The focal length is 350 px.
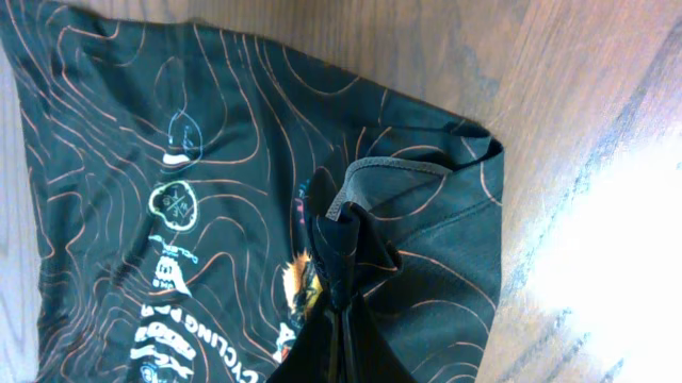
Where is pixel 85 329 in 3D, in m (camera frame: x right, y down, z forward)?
(-0.252, 0.140, 0.342)

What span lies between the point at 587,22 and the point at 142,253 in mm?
308

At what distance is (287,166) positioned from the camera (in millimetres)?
196

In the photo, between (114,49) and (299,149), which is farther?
(114,49)

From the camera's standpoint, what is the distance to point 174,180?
0.238 m

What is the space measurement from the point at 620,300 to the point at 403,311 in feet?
0.300

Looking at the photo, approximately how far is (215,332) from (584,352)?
0.757ft

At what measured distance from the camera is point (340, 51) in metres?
0.171

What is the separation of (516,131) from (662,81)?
1.91 inches

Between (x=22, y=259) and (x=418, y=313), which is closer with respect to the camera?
(x=418, y=313)

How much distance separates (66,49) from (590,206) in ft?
1.129

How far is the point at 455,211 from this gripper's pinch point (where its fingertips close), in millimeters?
89

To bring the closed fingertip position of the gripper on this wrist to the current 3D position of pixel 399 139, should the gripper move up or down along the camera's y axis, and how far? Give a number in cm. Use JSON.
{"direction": "up", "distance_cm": 5.9}

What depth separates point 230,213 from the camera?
22.4 cm

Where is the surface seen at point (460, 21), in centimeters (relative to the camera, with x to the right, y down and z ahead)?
(5.2, -7.1, 14.5)

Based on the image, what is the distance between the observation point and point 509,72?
0.466 ft

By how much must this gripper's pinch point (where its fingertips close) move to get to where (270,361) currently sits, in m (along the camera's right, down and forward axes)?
(-0.046, 0.083, 0.142)

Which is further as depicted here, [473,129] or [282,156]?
[282,156]

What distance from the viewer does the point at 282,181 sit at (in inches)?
7.83

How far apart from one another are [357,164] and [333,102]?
34mm

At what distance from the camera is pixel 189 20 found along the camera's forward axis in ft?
0.679

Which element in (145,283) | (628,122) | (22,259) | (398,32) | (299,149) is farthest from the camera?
(22,259)

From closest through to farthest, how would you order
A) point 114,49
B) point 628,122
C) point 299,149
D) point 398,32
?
point 628,122
point 398,32
point 299,149
point 114,49

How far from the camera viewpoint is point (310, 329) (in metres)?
0.070

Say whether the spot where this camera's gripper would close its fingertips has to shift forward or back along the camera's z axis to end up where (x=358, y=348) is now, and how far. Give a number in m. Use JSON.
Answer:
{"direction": "back", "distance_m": 0.032}

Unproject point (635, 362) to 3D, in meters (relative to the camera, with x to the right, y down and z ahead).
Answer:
(0.127, 0.074, 0.146)

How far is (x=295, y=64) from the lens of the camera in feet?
0.596
